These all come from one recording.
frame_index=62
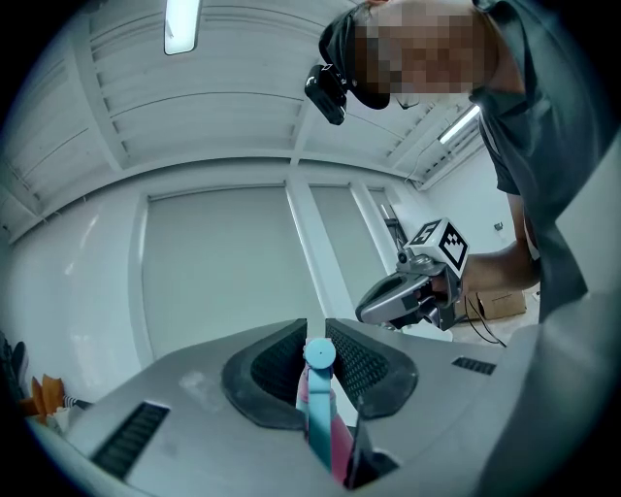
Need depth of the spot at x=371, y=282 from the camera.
Looks like 155 cm.
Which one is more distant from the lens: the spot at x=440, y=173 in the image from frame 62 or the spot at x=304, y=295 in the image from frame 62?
The spot at x=440, y=173 in the image from frame 62.
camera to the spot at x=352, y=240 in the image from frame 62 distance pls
The camera is 167 cm from the spot at x=352, y=240 in the image from frame 62.
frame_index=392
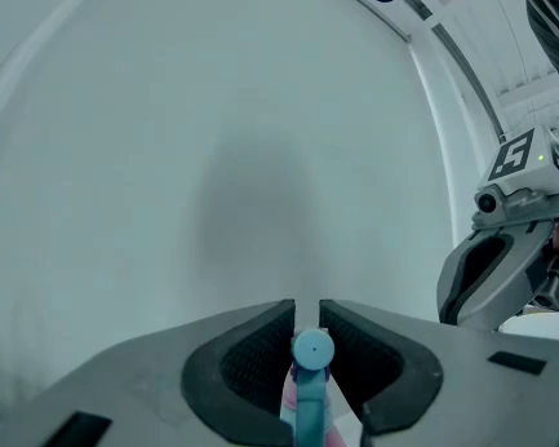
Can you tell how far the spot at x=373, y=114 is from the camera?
Roughly 54 cm.
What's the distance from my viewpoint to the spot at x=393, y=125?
58 cm from the camera.
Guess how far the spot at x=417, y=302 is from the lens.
It's 52 cm away.
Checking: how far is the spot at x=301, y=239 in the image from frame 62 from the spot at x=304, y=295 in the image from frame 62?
That's roughly 54 cm.
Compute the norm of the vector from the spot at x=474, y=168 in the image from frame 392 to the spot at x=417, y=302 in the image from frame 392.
69 cm or so.
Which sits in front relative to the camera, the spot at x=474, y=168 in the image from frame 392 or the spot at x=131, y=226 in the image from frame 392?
The closer one is the spot at x=131, y=226 in the image from frame 392.
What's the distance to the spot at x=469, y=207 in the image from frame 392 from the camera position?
It's about 65 cm away.
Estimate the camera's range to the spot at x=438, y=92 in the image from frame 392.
I'd estimate 75 cm.
